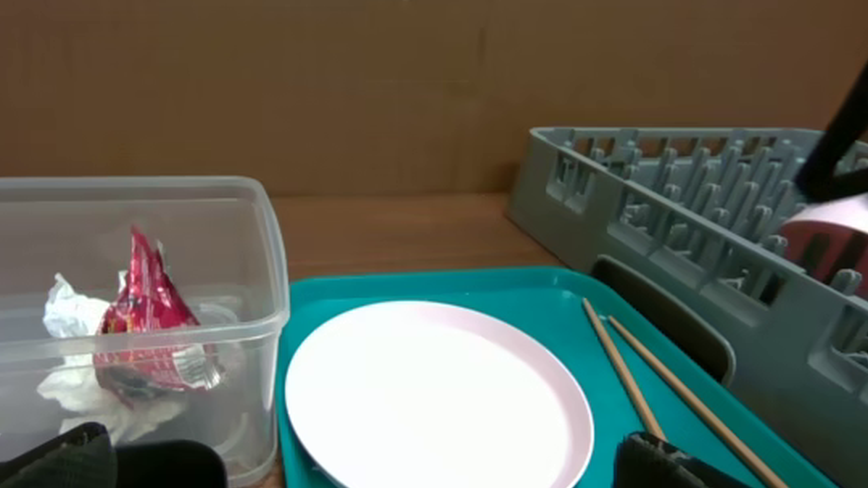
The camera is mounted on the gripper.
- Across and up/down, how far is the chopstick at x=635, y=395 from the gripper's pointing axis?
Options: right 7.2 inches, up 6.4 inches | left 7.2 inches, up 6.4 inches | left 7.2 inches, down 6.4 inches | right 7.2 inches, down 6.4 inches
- right 7.2 inches, down 6.4 inches
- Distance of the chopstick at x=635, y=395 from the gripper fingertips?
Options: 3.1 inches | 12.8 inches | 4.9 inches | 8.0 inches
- 12.8 inches
